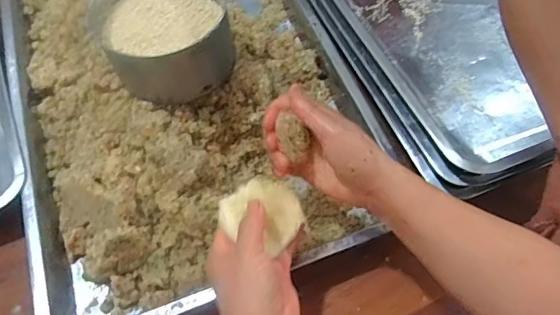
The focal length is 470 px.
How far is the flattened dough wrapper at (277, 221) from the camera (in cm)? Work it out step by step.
Opposite edges: (218, 217), (305, 217)
True span: about 7.9 cm
Apparent span = 305 - 218 = 87 px
Depth = focal length * true span / apparent span = 470 * 7.9 / 87 = 42.7 cm
